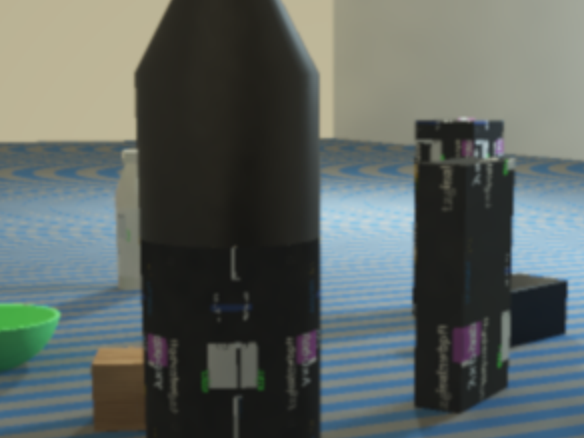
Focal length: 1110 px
range to the surface at (201, 169)	502mm
the box near (463, 281)/the bottle near (229, 259) farther from lens	the box
range to the surface at (521, 183)	2889mm
the surface at (245, 331) camera depth	510mm
camera-nearest of the surface at (443, 299) and the surface at (215, 217)	the surface at (215, 217)
deeper of the surface at (53, 379) and the surface at (71, 287)	the surface at (71, 287)
straight-line distance the surface at (215, 217) to the bottle near (229, 259)	20mm
